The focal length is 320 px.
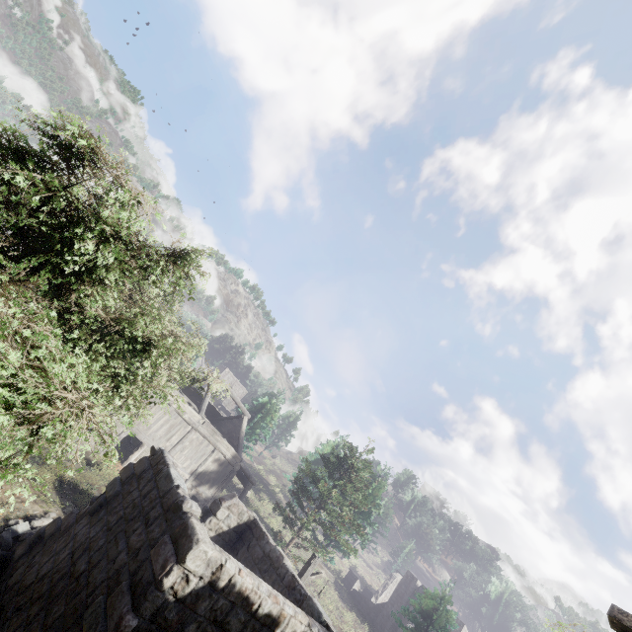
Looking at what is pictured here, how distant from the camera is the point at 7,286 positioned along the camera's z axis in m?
3.41

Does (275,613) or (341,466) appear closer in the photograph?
(275,613)

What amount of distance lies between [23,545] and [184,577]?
6266 mm

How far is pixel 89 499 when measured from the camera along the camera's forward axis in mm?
13227

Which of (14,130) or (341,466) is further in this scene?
(341,466)

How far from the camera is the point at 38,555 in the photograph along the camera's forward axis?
760cm

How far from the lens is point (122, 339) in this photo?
6.25 m

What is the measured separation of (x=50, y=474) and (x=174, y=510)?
10217mm

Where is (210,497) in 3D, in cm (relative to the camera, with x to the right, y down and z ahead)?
(-745, 1283, 2238)

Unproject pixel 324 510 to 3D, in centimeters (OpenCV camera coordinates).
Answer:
(59, 1361, 2216)

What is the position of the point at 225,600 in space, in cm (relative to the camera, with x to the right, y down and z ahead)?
(-166, 523, 580)

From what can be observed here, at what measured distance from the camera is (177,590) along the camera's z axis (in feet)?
17.4

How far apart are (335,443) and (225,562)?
36.4m

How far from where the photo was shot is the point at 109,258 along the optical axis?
477 cm

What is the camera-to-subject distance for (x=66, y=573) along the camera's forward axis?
654cm

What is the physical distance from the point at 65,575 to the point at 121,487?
1.86 meters

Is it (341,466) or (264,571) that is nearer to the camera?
(264,571)

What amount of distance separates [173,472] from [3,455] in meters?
4.49

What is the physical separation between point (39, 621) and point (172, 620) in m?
2.80

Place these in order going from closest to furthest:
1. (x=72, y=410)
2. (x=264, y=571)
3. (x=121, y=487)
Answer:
(x=72, y=410) < (x=121, y=487) < (x=264, y=571)

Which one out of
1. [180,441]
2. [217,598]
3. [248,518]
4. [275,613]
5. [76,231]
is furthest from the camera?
[180,441]

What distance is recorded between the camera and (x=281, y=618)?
6527 mm

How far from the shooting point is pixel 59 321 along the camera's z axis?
5.91 metres
